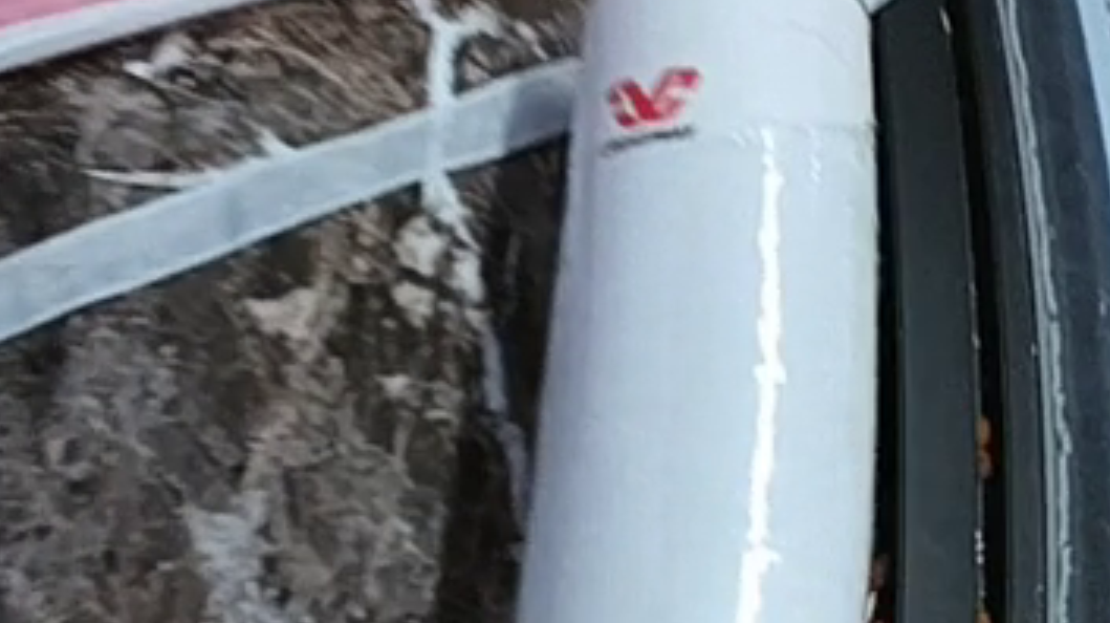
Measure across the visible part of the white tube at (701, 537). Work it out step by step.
Real size: about 6.0 cm
Edges: (529, 516), (870, 558)
Size in the image = sqrt((870 - 529)^2 + (558 - 516)^2) = 344 px
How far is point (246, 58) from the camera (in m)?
0.260
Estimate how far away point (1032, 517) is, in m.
0.238
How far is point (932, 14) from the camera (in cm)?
28.5
